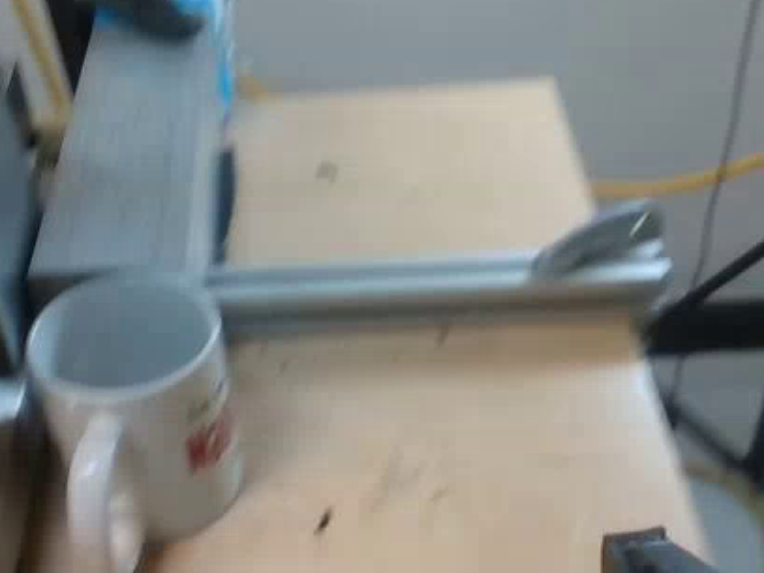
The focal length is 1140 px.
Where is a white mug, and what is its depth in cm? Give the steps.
Position in the image: (124, 352)
Opposite edges: (106, 276), (173, 538)
Size in pixels = sqrt((173 - 106)^2 + (538 - 276)^2) = 270 px
Physical size ≈ 12.0 cm
Distance from the camera = focal length * physical size / size in pixels = 1140 * 12.0 / 270 = 50.7 cm
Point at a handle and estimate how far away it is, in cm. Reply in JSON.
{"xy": [104, 521], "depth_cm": 44.6}
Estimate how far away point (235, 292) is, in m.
0.59
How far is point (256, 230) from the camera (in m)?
0.69
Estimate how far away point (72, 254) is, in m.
0.55
